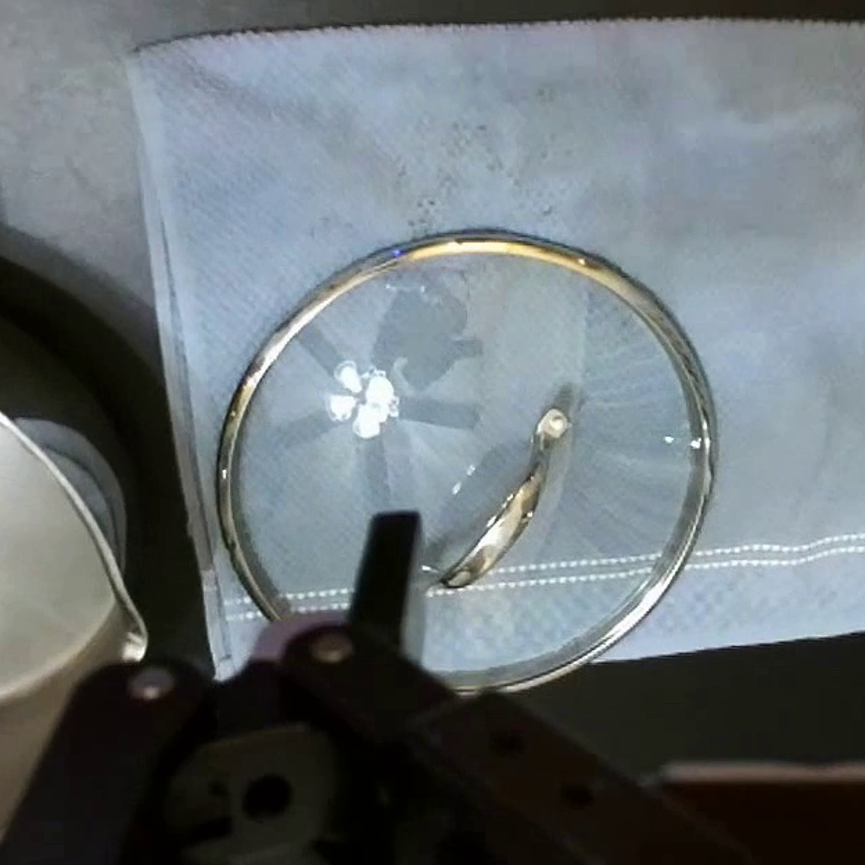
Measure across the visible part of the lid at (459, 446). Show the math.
True size: about 25.4 cm
Opposite edges: (250, 367), (698, 537)
Size in pixels = sqrt((698 - 250)^2 + (537 - 367)^2) = 479 px
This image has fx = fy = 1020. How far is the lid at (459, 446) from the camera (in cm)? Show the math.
Distance from the camera = focal length * true size / size in pixels = 1020 * 25.4 / 479 = 54.1 cm
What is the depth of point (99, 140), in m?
0.438
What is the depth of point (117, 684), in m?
0.106
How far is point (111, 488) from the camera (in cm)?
46.5
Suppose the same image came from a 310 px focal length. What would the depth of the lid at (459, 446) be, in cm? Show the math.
Distance from the camera = focal length * true size / size in pixels = 310 * 25.4 / 479 = 16.4 cm
